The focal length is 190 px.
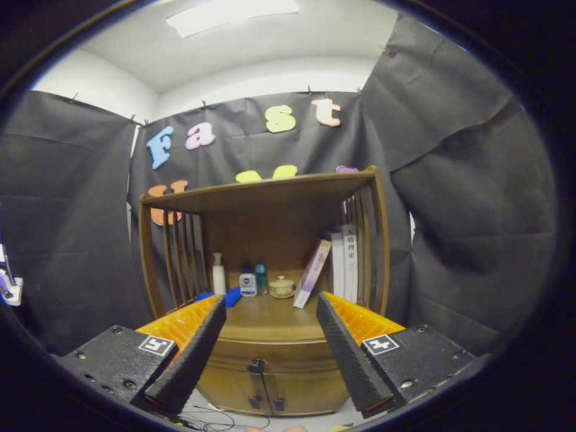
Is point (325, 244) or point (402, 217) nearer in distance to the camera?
point (325, 244)

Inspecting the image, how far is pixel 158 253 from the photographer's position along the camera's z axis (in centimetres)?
98.3

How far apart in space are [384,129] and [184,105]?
6.546ft

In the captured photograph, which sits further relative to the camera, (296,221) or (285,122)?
(285,122)

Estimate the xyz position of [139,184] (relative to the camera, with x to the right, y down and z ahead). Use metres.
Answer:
(-1.028, -0.260, 1.044)

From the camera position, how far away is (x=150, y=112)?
5.281 ft

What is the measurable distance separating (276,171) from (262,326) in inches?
34.57

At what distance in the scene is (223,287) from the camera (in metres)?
0.633

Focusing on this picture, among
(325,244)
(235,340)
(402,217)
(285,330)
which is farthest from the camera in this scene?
(402,217)

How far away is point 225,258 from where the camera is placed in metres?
0.696

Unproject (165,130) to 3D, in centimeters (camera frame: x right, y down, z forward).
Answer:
(-91.9, -76.4, 112.1)

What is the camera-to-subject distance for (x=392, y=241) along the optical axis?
922 millimetres

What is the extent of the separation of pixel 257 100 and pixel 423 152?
112.6 centimetres

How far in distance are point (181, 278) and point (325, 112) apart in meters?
1.268

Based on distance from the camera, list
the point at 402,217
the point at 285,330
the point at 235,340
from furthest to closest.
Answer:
the point at 402,217 > the point at 285,330 > the point at 235,340

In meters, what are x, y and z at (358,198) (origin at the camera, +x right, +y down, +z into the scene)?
(0.183, -0.052, 0.477)

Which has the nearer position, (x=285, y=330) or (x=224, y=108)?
(x=285, y=330)

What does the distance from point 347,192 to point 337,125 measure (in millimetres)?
811

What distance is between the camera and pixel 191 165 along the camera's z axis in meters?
1.081

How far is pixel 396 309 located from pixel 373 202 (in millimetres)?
912

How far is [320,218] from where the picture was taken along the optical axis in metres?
0.691

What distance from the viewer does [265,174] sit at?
105.4 centimetres

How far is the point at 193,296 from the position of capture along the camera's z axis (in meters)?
0.551
